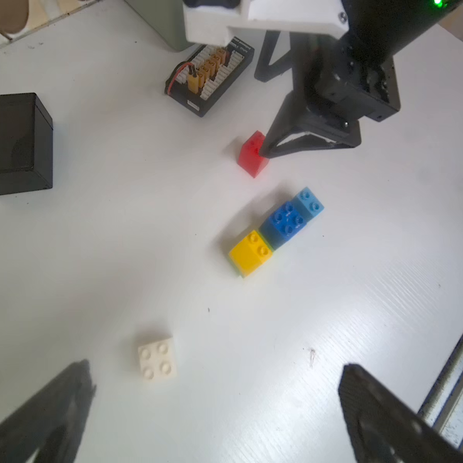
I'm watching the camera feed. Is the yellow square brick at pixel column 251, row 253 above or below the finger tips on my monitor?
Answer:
Above
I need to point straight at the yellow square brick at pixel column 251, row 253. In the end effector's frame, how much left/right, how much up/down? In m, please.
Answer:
Right: 0.038m; down: 0.056m
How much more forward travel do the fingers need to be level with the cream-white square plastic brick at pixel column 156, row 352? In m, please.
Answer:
Around 0.102m
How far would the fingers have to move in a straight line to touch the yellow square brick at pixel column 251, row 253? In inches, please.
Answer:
Around 7.2in
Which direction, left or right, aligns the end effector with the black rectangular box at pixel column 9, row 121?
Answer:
Left
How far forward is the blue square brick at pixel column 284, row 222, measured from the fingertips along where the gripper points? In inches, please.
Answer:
Around 7.5in
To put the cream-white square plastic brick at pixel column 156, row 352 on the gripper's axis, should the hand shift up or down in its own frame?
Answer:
Down
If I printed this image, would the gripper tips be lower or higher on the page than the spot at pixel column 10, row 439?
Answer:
Higher
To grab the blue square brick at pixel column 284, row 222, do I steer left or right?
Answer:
Right
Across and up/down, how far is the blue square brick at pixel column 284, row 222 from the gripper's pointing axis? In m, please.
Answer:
Right: 0.075m; down: 0.033m
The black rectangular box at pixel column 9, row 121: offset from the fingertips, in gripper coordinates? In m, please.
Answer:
Left: 0.231m; up: 0.058m; forward: 0.248m
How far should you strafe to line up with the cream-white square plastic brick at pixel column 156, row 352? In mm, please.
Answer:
Left: 54mm
